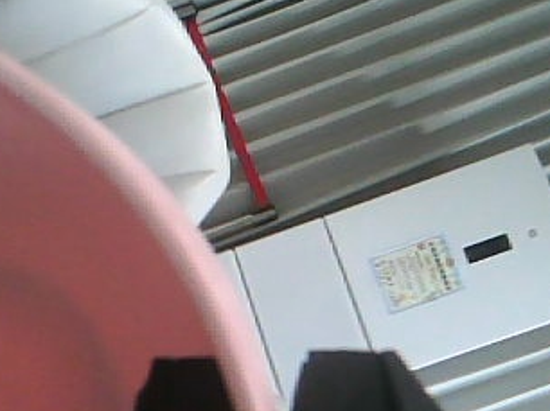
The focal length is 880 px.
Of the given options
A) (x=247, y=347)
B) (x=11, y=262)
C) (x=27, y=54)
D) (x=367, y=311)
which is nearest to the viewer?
(x=247, y=347)

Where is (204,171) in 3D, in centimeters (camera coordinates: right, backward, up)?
(-11.7, -145.6, 5.6)

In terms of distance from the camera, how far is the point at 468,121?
3776mm

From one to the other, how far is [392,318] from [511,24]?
1.601 m

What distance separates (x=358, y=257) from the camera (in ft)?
9.816

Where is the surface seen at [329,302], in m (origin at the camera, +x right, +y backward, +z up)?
(0.182, -2.966, -0.323)

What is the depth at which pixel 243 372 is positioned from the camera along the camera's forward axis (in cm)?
9.6

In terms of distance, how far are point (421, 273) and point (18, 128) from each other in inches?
113.94

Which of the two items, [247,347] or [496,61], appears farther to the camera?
[496,61]

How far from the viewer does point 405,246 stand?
298.8 centimetres

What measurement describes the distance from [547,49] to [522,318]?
141.1 centimetres

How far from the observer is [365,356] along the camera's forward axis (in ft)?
0.370

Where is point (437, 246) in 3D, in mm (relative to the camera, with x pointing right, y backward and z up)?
(544, -2983, -138)

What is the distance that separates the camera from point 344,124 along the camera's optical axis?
3.820 meters

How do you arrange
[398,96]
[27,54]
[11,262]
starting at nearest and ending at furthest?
1. [11,262]
2. [27,54]
3. [398,96]

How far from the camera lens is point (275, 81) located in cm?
387.4

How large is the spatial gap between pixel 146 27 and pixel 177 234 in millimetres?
1373

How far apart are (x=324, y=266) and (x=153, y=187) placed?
2.909 m

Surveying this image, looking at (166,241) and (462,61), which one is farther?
(462,61)

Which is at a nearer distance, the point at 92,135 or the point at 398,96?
the point at 92,135

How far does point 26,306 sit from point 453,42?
12.622 ft

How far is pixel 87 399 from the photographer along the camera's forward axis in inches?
6.09

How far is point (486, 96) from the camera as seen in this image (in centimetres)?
379.4
